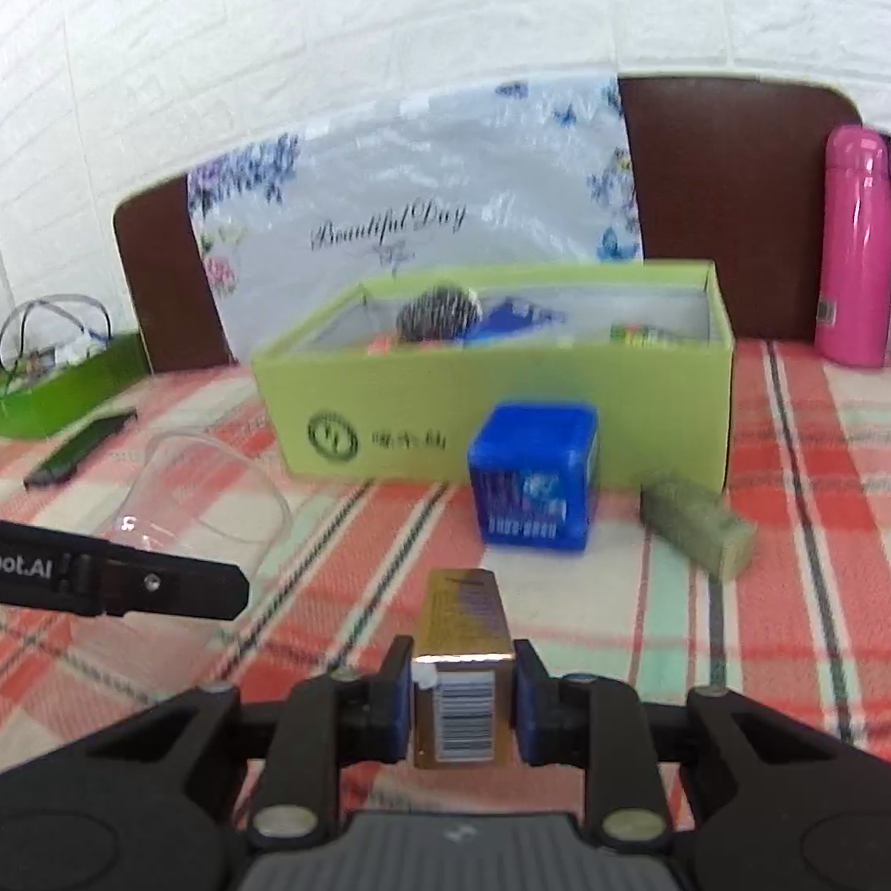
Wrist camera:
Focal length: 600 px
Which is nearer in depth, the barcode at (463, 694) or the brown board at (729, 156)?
The barcode
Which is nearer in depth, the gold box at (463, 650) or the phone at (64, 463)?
The gold box
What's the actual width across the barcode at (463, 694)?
1.3 cm
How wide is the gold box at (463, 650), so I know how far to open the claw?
2.1 cm
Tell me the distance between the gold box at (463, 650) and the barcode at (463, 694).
0.9 cm
